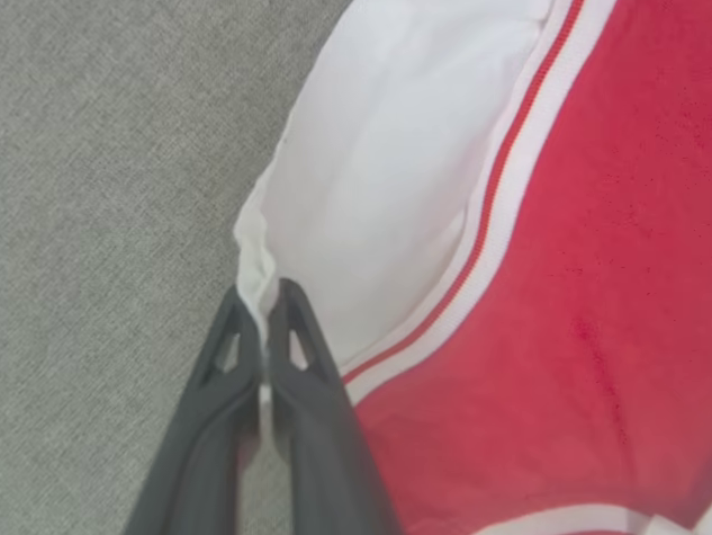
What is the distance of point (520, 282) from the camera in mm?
184

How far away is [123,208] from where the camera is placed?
197 mm

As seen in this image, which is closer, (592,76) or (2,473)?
(592,76)

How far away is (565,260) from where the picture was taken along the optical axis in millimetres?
186

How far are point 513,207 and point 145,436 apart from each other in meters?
0.15

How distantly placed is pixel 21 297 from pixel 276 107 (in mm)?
121

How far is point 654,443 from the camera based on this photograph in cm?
19.2

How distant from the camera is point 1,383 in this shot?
200mm

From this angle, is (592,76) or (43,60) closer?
(592,76)

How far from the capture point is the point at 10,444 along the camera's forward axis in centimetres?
19.9

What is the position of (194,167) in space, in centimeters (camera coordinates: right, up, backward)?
(-5.8, 3.6, -19.5)

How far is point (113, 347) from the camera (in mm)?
197

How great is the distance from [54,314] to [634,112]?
0.21 meters

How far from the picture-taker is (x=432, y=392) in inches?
7.36

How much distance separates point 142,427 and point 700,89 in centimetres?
22.1

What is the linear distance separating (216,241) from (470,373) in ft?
0.32

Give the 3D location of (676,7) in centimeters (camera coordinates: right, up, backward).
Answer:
(10.0, 8.1, -17.7)

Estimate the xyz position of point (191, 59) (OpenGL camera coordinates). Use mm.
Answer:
(-59, 76, -195)

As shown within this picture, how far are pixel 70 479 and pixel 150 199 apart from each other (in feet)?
0.36

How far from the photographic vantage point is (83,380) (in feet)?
0.65
